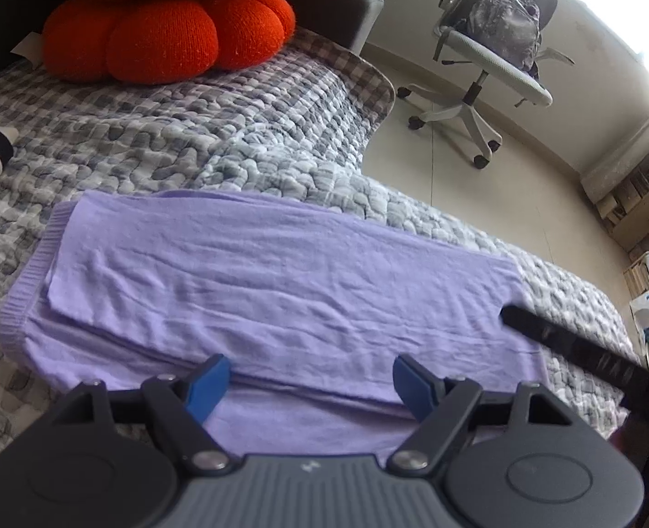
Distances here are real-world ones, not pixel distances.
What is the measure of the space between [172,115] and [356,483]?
1.127ft

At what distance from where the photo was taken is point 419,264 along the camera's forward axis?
0.790 ft

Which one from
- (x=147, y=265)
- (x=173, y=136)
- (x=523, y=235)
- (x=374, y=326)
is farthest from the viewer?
(x=523, y=235)

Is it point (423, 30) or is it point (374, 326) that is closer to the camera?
point (374, 326)

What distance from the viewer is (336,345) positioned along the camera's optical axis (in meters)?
0.181

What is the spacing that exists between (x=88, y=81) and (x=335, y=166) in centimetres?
31.2

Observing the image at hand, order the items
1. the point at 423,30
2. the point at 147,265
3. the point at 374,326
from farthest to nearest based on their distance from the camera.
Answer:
the point at 423,30, the point at 374,326, the point at 147,265

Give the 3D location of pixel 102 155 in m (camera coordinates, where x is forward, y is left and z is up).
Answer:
(0.239, 0.188, 0.096)

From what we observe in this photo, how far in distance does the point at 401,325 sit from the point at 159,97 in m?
0.330

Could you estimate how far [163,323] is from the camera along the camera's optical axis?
15.8 centimetres

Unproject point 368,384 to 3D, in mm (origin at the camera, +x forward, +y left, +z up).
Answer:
(175, -24, -64)

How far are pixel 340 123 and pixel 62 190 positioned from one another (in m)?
0.381

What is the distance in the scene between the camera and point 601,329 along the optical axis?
30.9cm

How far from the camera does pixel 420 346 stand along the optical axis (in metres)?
0.201

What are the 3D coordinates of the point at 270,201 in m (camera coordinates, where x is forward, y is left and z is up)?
(0.227, 0.036, 0.042)

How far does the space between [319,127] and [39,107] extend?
1.149 feet

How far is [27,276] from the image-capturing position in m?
0.141

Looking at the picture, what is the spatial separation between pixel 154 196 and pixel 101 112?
6.83 inches

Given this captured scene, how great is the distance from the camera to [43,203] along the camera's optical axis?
19.8cm

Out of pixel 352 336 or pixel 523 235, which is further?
pixel 523 235

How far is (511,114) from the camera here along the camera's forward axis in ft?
5.784

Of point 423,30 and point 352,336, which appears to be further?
point 423,30

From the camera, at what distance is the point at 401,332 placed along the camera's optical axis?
0.202 metres
